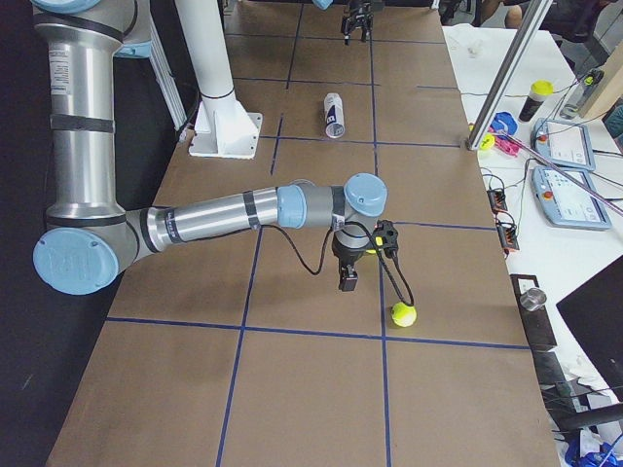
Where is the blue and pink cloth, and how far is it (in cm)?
(505, 122), 167.6 cm
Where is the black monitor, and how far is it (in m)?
(594, 309), 0.881 m
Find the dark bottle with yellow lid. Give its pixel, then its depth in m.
(539, 89), 1.557 m
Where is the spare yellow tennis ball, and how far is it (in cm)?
(487, 142), 155.3 cm
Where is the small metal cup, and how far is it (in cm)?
(531, 300), 107.4 cm
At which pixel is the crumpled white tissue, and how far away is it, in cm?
(468, 41), 210.3 cm
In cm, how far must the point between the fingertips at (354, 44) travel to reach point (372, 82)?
26.3
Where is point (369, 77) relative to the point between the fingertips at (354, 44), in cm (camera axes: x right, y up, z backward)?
10.0, -3.1, -25.0
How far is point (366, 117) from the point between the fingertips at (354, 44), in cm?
29.2
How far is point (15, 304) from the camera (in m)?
0.81
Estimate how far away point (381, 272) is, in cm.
112.3
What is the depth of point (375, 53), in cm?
185.4
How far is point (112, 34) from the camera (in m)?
0.54
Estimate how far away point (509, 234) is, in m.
1.28
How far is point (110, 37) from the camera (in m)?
0.54
